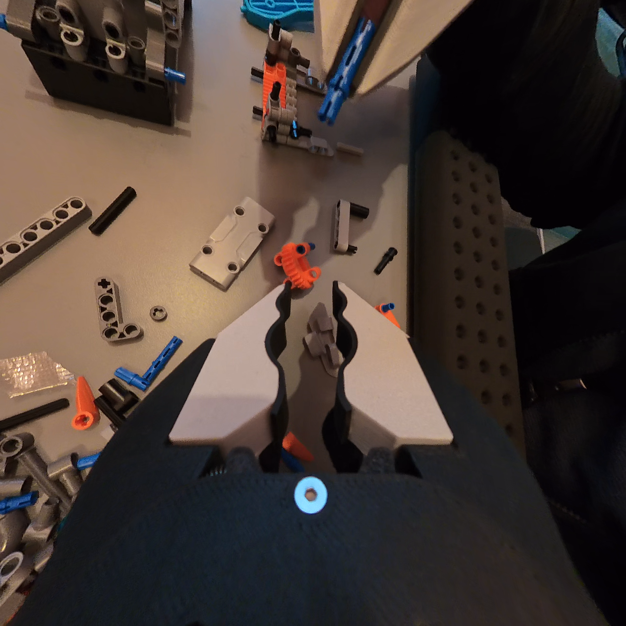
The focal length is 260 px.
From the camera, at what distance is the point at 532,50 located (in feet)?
0.558

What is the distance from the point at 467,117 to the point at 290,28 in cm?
16.1

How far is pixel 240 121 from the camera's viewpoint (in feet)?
0.586

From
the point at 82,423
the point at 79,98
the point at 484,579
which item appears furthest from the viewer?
the point at 79,98

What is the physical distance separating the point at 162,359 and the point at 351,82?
0.134 metres

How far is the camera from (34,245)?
0.391ft

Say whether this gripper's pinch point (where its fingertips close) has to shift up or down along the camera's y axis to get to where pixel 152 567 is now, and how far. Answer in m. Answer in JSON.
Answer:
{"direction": "down", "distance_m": 0.055}

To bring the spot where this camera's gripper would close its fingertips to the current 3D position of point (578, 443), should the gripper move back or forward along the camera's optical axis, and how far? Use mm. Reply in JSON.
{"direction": "forward", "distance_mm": 47}

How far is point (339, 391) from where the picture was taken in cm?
7.5

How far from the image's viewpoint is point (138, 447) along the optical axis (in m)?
0.061

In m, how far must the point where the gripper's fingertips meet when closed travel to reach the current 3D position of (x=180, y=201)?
0.093

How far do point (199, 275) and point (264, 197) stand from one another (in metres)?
0.069

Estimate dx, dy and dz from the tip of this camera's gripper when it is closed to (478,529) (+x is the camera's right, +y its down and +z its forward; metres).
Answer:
(0.028, 0.052, -0.107)

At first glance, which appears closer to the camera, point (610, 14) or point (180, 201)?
point (180, 201)

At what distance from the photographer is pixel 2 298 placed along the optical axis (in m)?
0.117

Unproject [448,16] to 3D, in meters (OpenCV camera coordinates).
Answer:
(0.035, -0.078, 0.069)

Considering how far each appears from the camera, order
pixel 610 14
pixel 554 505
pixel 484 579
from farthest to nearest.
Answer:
pixel 610 14, pixel 554 505, pixel 484 579

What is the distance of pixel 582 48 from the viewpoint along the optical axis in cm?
17.7

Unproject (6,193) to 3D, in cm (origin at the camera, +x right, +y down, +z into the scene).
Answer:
(-14.5, -5.7, 12.4)

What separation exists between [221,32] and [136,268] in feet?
0.604

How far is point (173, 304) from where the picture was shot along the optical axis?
0.142 m

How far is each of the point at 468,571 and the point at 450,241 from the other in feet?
0.662

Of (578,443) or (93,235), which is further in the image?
(578,443)

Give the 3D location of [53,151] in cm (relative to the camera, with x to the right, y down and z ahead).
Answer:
(-13.3, -8.3, 13.5)

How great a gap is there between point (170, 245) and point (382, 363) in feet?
0.433

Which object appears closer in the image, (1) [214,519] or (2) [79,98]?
(1) [214,519]

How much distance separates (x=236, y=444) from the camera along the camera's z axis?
0.209 feet
